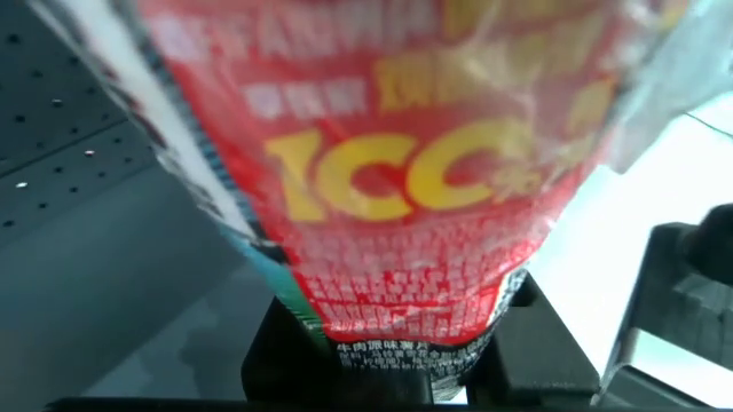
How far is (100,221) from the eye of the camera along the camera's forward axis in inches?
13.28

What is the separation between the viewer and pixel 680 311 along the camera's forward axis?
0.371 m

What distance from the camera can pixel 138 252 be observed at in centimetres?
32.2

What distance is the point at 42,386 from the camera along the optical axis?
0.253 meters

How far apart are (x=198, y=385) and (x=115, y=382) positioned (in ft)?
0.186

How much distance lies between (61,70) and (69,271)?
0.518 feet

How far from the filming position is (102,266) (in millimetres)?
311

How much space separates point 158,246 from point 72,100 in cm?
13.1

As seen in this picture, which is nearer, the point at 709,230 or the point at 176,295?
the point at 176,295

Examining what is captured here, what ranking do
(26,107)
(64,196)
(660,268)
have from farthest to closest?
(660,268) → (64,196) → (26,107)

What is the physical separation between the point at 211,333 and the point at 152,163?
0.625 feet

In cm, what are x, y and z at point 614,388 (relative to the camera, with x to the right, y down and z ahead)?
(23.2, 16.7, 34.9)

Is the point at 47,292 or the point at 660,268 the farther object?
the point at 660,268

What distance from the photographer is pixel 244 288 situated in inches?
12.22

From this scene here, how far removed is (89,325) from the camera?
281 millimetres

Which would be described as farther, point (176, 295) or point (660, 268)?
point (660, 268)

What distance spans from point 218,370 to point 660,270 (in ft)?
1.476

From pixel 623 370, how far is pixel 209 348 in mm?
366

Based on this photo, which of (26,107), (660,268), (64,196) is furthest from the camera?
(660,268)

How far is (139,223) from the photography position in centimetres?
33.9

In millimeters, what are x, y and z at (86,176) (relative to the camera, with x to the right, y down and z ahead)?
(-244, -29, 323)

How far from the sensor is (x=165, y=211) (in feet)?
1.151

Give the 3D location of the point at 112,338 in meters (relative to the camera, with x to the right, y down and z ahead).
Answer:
(-0.189, 0.095, 0.277)
